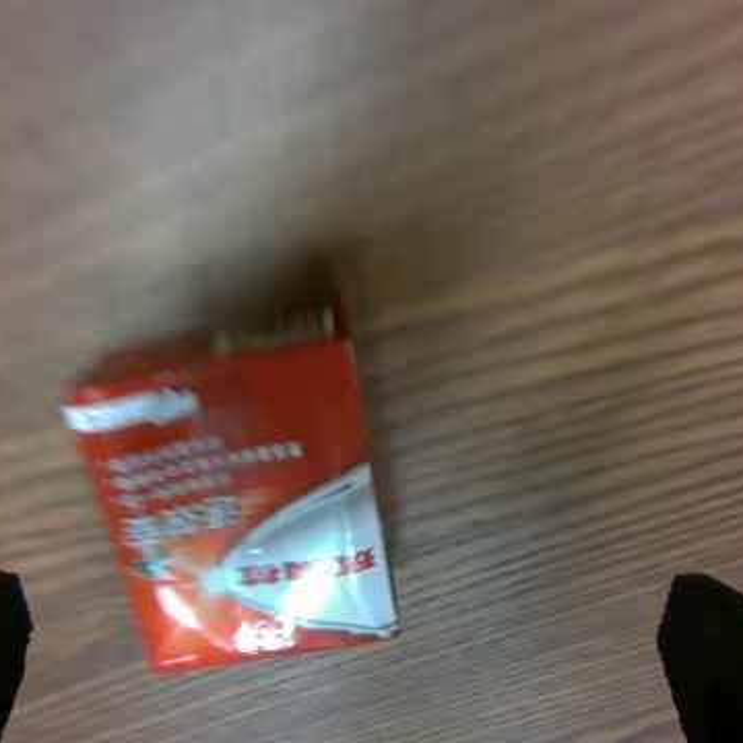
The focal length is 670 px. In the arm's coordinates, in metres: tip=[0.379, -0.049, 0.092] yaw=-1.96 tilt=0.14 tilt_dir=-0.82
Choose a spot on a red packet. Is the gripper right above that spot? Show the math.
Red packet: pixel (213, 422)
Where the gripper would land: (318, 423)
Error right in the picture ≈ -0.026 m
Error up in the picture ≈ 0.000 m
Picture right, in the arm's axes = (cos(yaw), sin(yaw)) = (cos(-1.96), sin(-1.96)) = (-0.379, -0.925)
Picture up, in the arm's axes = (-sin(yaw), cos(yaw)) = (0.925, -0.379)
Move = error right × picture right + error up × picture up = -0.026 × (-0.379, -0.925) + 0.000 × (0.925, -0.379) = (0.010, 0.024) m
Goal = tip + move = (0.379, -0.049) + (0.010, 0.024) = (0.389, -0.025) m
Distance to move = √(0.010² + 0.024²) = 0.026 m
Lined up (within 0.02 m)? 0.026 ≥ 0.02, so no
